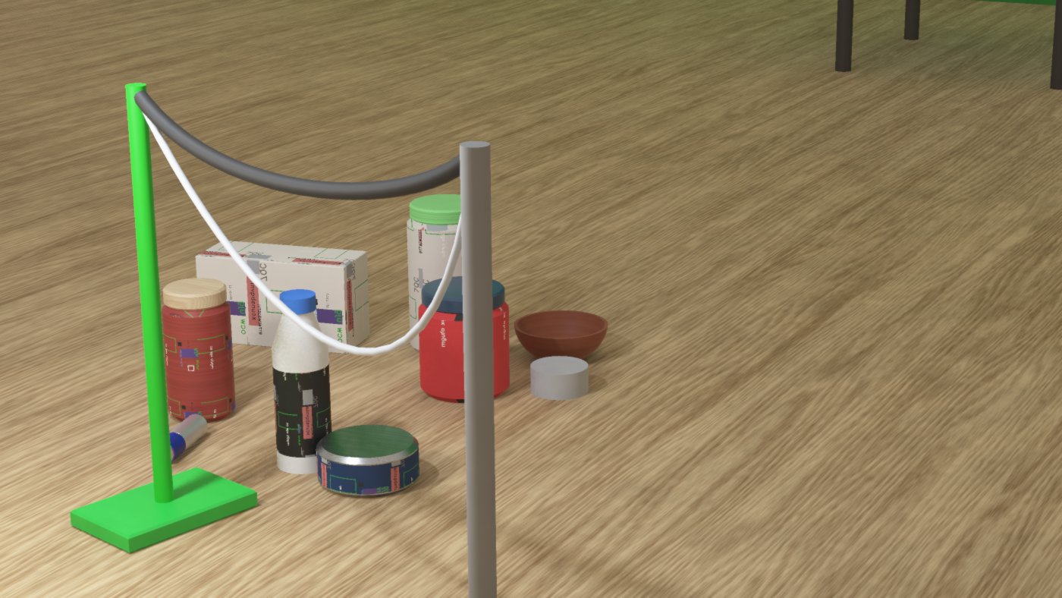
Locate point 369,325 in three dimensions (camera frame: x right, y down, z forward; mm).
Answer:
(-166, 28, 1986)

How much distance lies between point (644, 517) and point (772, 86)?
1.854m

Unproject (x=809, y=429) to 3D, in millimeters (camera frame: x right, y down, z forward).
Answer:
(247, 116, 1721)

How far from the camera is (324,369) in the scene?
5.307ft

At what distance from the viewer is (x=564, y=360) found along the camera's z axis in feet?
6.017

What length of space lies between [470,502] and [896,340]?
0.808m

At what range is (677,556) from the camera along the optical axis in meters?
1.466

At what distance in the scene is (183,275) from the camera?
7.258 ft

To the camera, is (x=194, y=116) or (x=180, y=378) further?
(x=194, y=116)

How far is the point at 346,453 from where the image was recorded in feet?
5.186

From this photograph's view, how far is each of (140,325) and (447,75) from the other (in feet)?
4.794

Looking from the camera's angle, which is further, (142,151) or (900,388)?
(900,388)

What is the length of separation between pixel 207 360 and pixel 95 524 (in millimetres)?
261

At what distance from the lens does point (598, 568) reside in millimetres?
1447

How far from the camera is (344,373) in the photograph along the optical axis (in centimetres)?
187.8

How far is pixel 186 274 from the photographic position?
221.5 cm

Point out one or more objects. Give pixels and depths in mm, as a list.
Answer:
- jar (198, 349): 1723 mm
- cylinder (559, 378): 1794 mm

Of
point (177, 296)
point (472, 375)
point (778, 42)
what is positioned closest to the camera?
point (472, 375)
